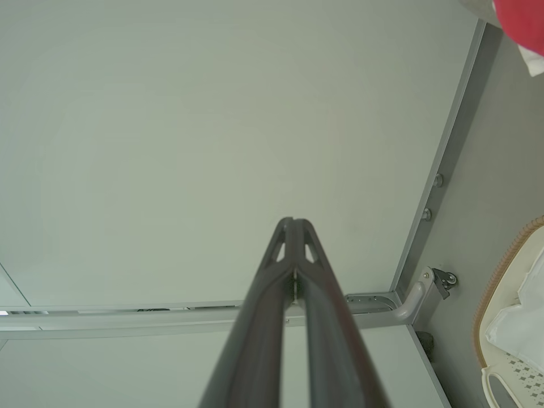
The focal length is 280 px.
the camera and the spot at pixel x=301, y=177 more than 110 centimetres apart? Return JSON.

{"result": false}

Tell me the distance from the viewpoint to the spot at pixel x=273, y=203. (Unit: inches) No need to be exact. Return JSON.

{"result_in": 28}

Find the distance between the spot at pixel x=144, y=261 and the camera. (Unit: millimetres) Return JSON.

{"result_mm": 773}

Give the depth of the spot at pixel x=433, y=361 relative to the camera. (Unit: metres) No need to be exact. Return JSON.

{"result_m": 0.79}

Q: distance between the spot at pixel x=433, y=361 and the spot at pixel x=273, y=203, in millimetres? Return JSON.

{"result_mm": 674}

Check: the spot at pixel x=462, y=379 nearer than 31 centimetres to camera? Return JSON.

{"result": false}

